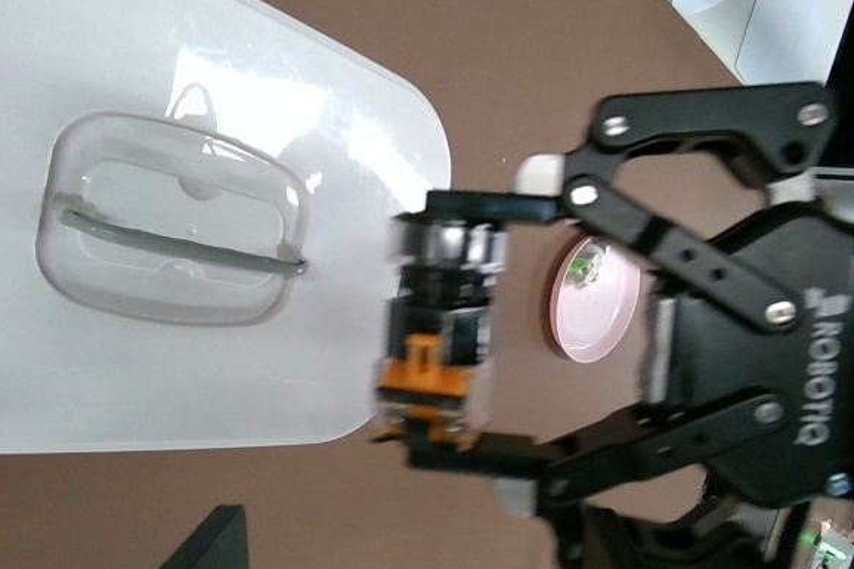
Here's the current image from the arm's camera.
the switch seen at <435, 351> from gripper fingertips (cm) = 5.6
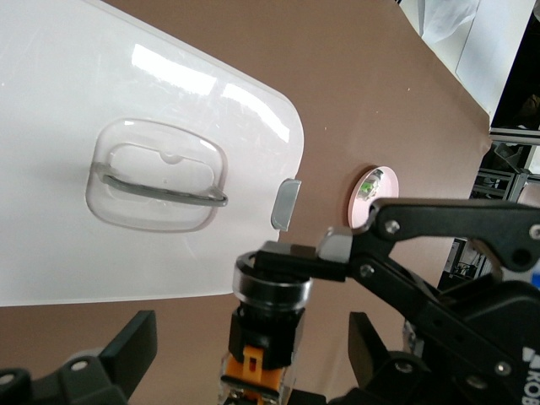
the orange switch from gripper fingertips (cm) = 1.3
